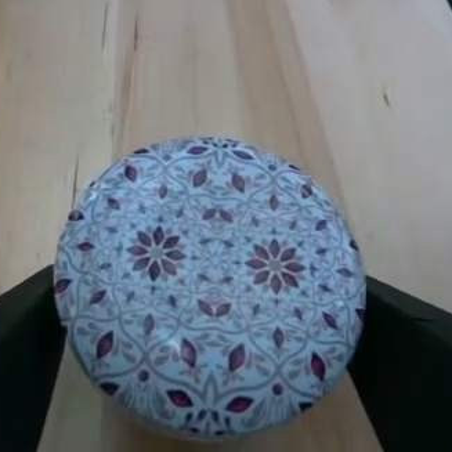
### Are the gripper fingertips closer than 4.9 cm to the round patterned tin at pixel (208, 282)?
yes

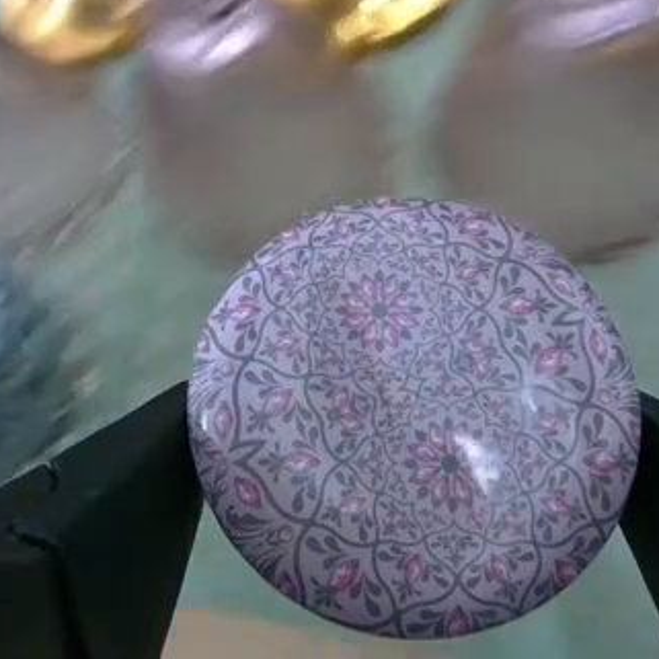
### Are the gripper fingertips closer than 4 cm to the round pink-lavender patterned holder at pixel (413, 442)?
yes

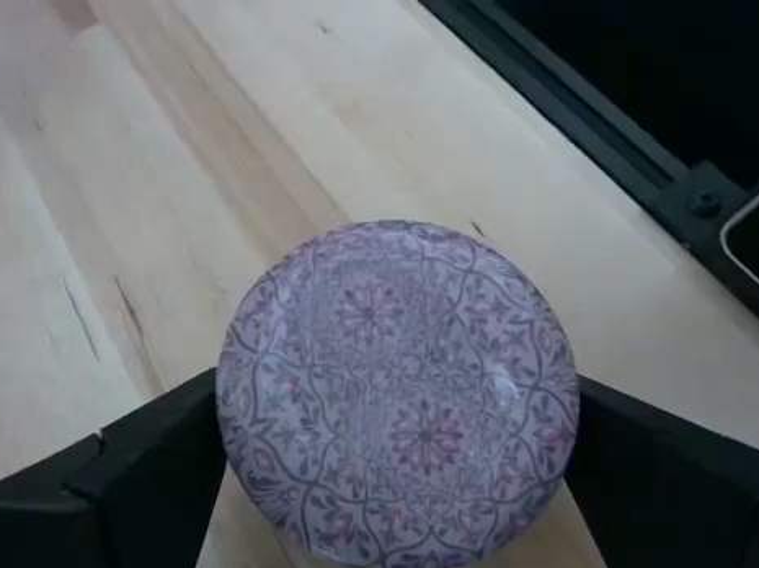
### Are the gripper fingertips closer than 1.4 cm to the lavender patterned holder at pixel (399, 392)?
no

